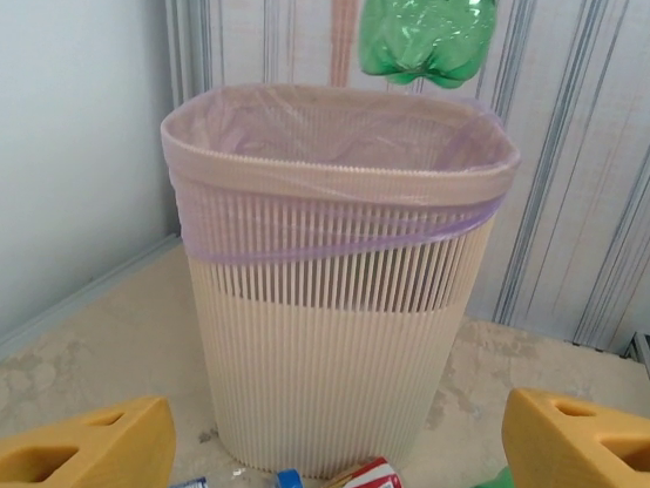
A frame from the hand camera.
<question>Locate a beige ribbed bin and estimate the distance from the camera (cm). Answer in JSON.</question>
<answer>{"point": [336, 318], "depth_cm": 30.9}</answer>
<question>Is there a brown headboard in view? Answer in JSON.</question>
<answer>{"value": false}</answer>
